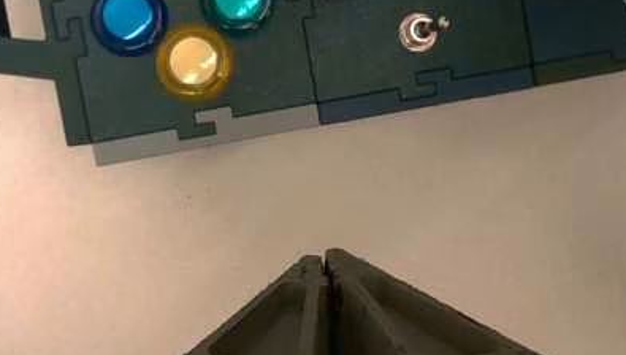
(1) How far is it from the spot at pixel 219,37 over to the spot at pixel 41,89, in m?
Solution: ~0.135 meters
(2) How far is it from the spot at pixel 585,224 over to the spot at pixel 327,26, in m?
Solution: ~0.215 meters
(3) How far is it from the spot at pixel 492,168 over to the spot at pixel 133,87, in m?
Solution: ~0.216 meters
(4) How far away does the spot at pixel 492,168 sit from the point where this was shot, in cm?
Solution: ~40.5 centimeters
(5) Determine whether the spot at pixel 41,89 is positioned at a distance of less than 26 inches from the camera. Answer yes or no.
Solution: Yes
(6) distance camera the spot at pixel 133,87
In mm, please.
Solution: ~291 millimeters
